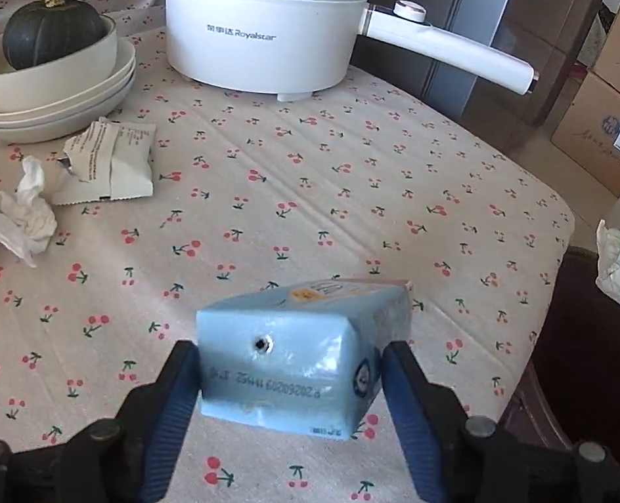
Q: From the camera's point of view, which is nearer: the white tissue at pixel column 12, row 210 or the cherry-print table at pixel column 308, row 178?
A: the white tissue
Q: How far off is the torn wrapper at pixel column 111, row 161 from whoever took this picture?
A: 261 millimeters
Q: am i right that the light blue milk carton at pixel column 301, row 355 is further from camera than the white electric pot at pixel column 268, row 27
A: no
Q: How far is the spot at column 282, row 500 from me, looking through this camera?
A: 165 millimeters
